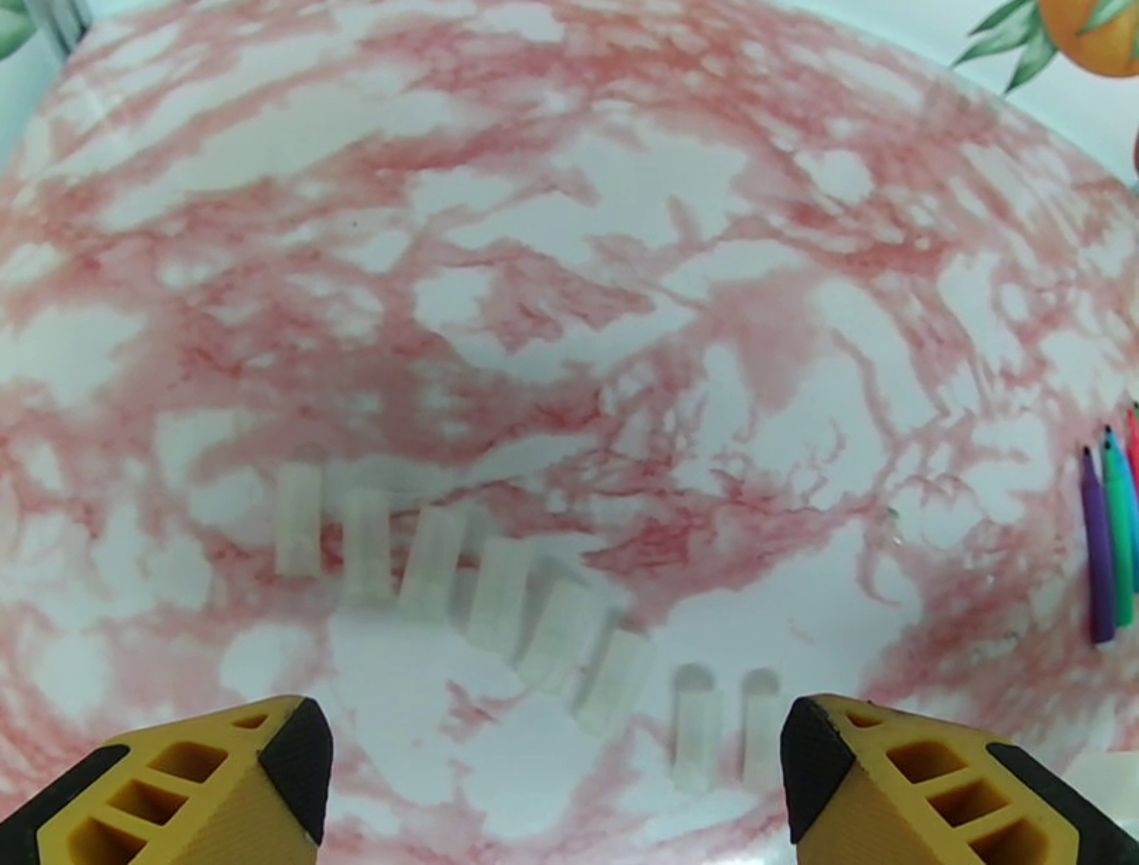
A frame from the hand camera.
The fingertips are 100 mm off the tabletop.
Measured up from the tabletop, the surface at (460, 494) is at 0 mm.
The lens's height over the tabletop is 198 mm.
